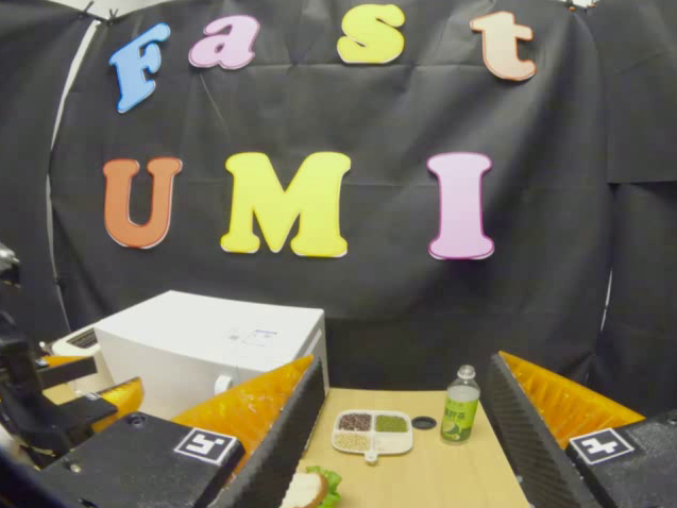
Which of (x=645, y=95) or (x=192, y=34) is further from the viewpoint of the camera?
(x=192, y=34)

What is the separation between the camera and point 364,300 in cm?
89.7

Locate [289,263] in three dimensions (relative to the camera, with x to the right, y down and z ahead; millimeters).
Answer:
(-136, 29, 928)

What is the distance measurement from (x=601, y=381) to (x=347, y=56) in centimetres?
134.1

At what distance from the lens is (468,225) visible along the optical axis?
0.82 metres

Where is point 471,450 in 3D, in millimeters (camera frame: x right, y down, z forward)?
(236, 446, 525)

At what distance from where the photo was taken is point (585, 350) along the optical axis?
0.79 metres

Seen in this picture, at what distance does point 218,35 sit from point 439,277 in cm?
109.6

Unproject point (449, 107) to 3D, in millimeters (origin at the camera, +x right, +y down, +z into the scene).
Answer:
(285, -443, 791)

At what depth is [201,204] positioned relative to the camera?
0.93m

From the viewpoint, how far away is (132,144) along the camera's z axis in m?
0.94

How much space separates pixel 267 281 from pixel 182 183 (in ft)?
1.38

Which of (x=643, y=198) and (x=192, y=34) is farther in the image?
(x=192, y=34)

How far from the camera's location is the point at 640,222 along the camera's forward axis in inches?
23.73

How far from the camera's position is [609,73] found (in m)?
0.61

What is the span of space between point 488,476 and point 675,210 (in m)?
0.76

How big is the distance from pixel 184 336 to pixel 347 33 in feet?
3.21

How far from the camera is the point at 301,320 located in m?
0.70

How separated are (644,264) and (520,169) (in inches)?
17.62

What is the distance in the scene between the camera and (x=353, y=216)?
0.89 m
